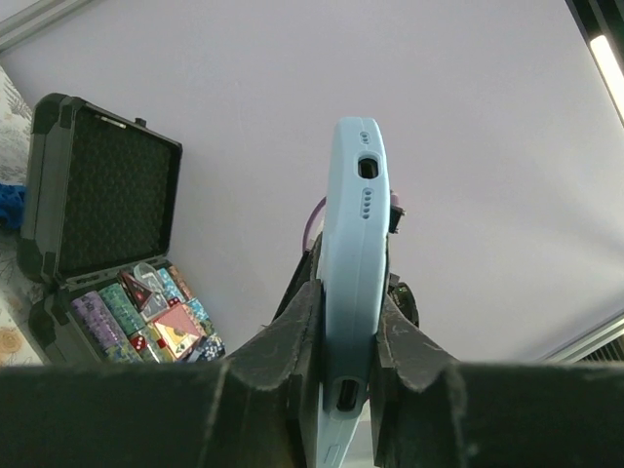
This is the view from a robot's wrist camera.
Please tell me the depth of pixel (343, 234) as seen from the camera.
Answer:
9.8 cm.
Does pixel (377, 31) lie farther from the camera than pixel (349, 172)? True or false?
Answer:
True.
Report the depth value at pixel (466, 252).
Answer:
80.2 cm.
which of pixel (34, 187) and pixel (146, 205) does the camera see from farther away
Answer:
Pixel (146, 205).
